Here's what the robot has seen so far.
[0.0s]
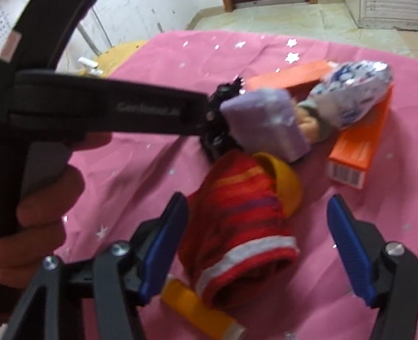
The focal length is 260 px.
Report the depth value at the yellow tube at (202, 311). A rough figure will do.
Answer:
12 cm.
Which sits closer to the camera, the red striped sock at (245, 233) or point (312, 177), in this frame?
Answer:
The red striped sock at (245, 233).
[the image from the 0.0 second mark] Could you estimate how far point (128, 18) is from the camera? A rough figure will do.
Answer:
135 cm.
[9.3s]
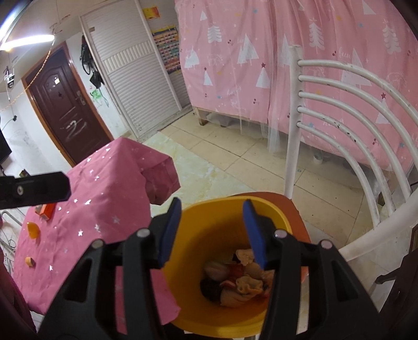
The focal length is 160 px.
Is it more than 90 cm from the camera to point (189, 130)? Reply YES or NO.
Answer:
YES.
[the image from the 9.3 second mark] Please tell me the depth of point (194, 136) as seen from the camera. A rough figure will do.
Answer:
171 cm.
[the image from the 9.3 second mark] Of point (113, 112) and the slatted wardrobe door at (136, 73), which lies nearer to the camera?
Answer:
The slatted wardrobe door at (136, 73).
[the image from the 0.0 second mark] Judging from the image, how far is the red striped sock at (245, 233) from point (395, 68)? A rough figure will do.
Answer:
22 cm.
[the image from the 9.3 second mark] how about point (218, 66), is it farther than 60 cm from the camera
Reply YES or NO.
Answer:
YES.
